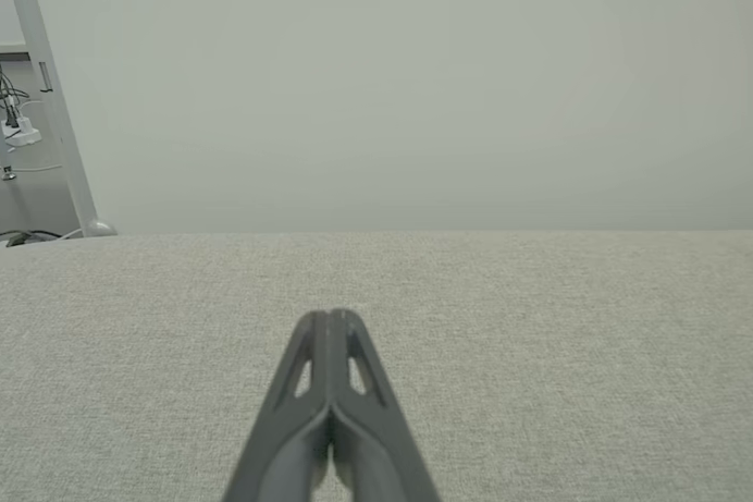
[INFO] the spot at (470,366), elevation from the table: 0.000 meters
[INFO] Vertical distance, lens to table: 0.222 meters
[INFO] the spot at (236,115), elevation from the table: 0.018 meters
